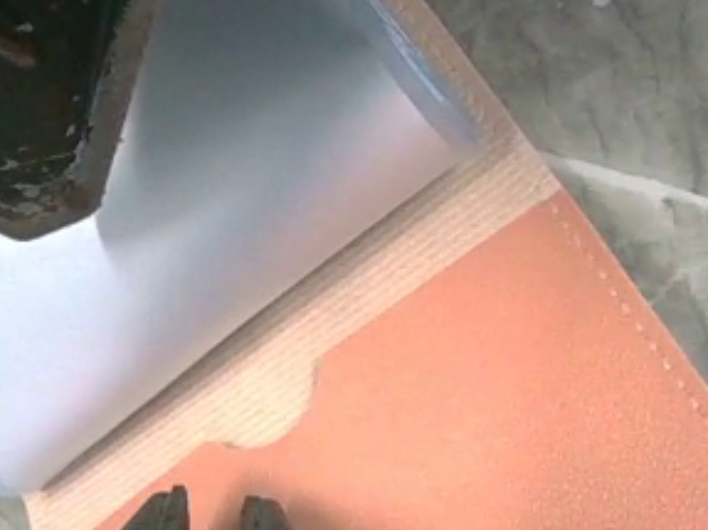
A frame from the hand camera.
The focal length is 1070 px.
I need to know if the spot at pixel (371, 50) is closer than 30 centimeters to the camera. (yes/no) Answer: Yes
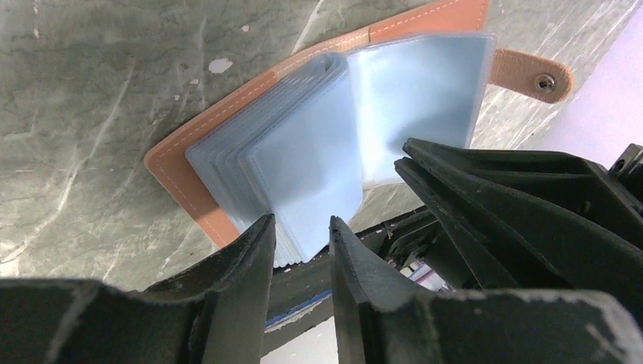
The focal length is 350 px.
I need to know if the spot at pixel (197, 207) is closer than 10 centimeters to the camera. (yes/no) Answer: No
